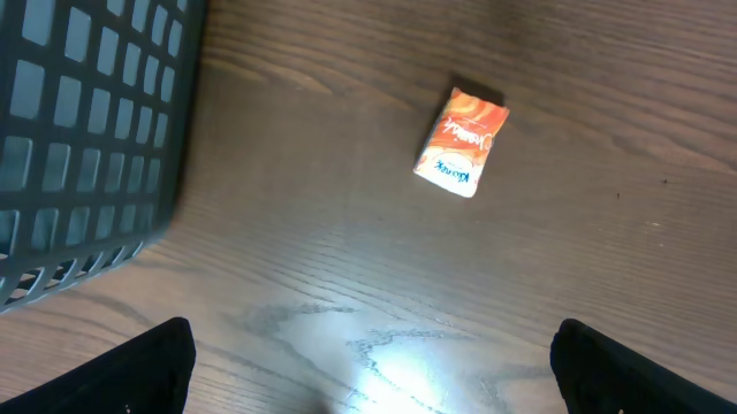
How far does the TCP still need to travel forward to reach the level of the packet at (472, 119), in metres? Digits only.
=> 0.214
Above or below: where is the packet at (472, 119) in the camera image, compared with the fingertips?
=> above
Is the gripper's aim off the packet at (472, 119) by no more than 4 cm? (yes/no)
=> no
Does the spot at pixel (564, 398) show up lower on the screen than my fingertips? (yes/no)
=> yes
